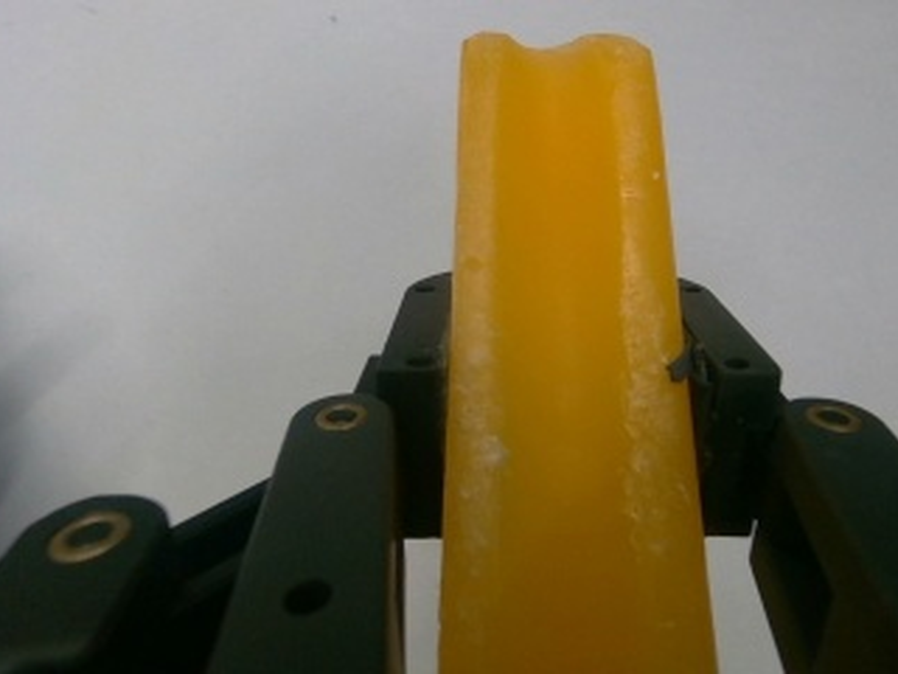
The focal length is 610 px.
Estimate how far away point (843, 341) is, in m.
0.223
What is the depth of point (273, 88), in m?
0.248
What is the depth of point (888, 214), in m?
0.239
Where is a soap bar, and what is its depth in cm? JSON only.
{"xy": [573, 532], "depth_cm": 7.2}
